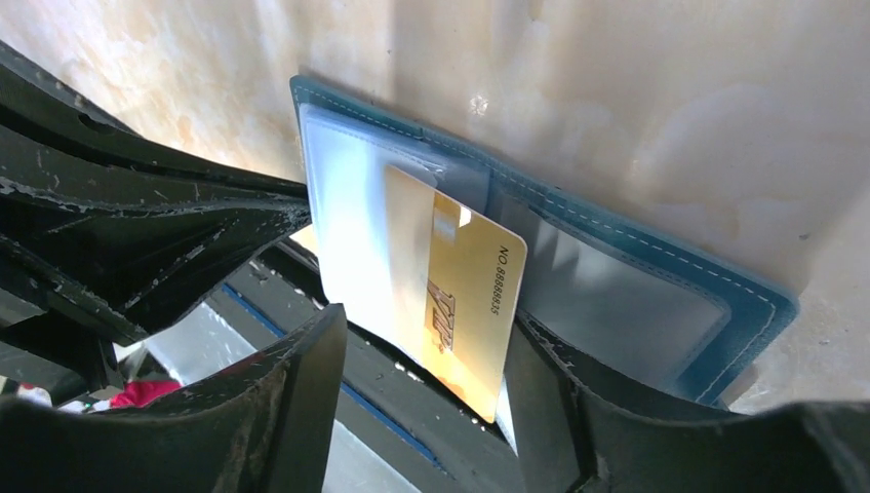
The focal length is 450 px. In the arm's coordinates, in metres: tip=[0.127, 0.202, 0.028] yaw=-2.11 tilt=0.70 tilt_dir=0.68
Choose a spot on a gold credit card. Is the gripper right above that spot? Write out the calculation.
Gold credit card: pixel (458, 257)
Spot straight below the gripper: (431, 304)
Error right in the image ≈ 0.011 m
Error up in the image ≈ 0.025 m
Image right, in the arm's axes = (cos(yaw), sin(yaw)) = (cos(-2.11), sin(-2.11)) = (-0.513, -0.858)
Image up, in the arm's axes = (-sin(yaw), cos(yaw)) = (0.858, -0.513)
Move = error right × image right + error up × image up = 0.011 × (-0.513, -0.858) + 0.025 × (0.858, -0.513) = (0.016, -0.022) m
New position = tip + move = (0.127, 0.202) + (0.016, -0.022) = (0.143, 0.180) m
Distance to move = √(0.016² + (-0.022)²) = 0.027 m
Lined up (within 0.02 m)? 0.027 ≥ 0.02, so no
